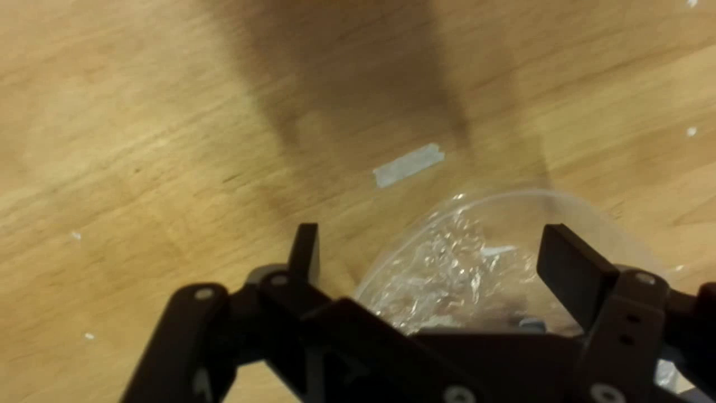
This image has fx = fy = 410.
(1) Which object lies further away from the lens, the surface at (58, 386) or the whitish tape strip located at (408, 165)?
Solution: the surface at (58, 386)
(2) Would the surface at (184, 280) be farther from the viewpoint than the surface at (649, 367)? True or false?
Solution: true
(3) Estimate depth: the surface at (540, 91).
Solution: 22.4cm from the camera.
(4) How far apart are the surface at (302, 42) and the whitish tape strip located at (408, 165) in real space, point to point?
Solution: Straight line: 8.6cm.
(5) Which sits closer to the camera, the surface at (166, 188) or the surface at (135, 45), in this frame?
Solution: Going with the surface at (135, 45).
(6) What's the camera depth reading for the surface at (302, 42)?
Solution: Somewhere near 20.0cm.
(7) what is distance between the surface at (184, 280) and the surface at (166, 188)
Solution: Straight line: 6.0cm.
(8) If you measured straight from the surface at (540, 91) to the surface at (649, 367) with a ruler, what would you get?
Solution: About 18.0cm.
